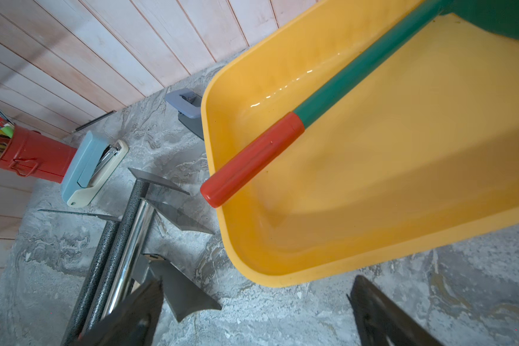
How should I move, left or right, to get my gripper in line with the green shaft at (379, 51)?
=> right
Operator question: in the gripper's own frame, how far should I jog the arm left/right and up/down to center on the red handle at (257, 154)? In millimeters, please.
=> left by 1 mm, then up by 23 mm
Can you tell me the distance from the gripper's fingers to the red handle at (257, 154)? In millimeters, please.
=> 110 mm
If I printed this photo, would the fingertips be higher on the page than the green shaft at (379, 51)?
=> no
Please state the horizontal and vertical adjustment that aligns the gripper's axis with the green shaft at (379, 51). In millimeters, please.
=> right by 127 mm, then up by 104 mm
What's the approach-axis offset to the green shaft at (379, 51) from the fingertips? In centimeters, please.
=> 17.9 cm
